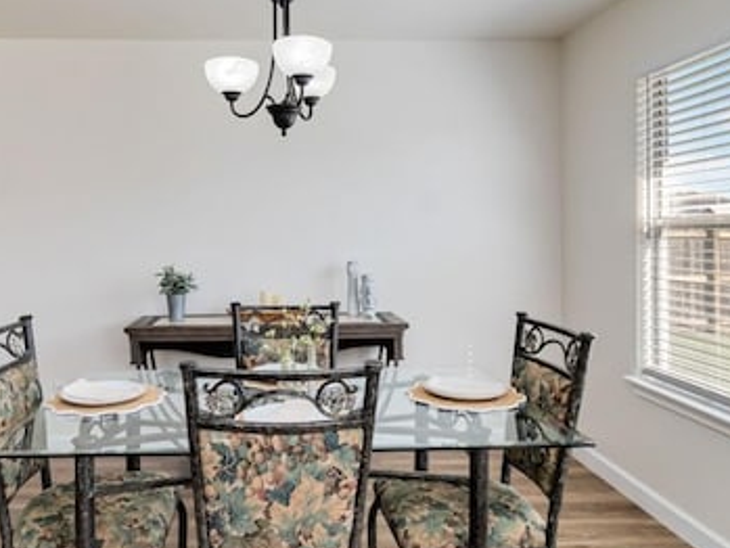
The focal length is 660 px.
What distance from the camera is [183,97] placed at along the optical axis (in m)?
3.86

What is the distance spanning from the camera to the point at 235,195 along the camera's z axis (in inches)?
155

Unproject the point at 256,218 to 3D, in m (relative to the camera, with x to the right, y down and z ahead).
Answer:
(-0.67, -0.34, 3.96)

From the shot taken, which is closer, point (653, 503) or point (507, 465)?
point (507, 465)

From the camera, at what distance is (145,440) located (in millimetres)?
1832

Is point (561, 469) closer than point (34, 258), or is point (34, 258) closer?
point (561, 469)

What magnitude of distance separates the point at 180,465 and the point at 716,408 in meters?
2.46

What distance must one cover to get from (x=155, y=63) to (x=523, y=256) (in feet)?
8.28

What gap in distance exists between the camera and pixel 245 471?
1580 mm

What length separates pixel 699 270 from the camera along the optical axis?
10.0 ft

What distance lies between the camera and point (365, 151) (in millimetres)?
4037

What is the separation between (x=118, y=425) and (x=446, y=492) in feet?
3.45

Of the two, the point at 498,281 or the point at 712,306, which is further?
the point at 498,281

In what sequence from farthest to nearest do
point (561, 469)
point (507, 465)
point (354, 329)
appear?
point (354, 329), point (507, 465), point (561, 469)

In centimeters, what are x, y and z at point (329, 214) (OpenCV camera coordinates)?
(-23, -37, 402)

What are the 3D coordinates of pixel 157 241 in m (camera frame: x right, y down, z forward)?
(-1.25, -0.20, 3.87)

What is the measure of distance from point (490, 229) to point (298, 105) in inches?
84.1

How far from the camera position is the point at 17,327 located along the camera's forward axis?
234 cm

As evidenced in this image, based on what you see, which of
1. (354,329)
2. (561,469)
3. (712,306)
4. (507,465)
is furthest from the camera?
(354,329)

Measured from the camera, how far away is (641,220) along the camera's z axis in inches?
134

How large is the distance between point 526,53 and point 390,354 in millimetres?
2038

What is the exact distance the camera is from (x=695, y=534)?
294cm

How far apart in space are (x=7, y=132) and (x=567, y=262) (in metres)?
3.45
